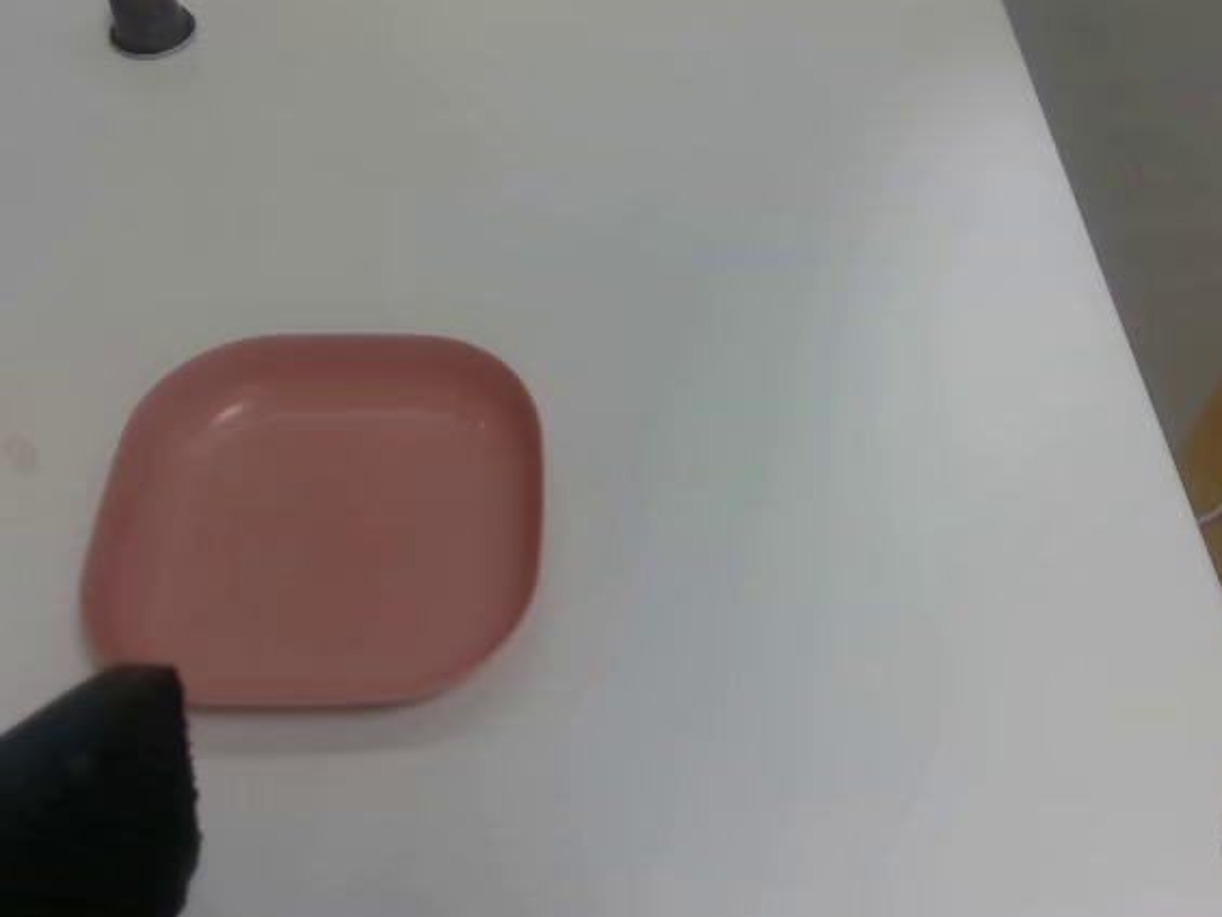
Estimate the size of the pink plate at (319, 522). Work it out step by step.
Real size ≈ 13.4 cm
Edges: (96, 521), (539, 521)
Size in pixels = 539 - 96 = 443 px
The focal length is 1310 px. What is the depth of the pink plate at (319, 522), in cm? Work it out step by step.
Depth = focal length × real size / size in pixels = 1310 × 13.4 / 443 = 39.6 cm
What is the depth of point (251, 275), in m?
0.488
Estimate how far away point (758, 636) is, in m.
0.403
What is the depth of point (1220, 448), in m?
1.378
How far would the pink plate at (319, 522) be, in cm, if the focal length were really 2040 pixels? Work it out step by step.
Depth = focal length × real size / size in pixels = 2040 × 13.4 / 443 = 61.7 cm
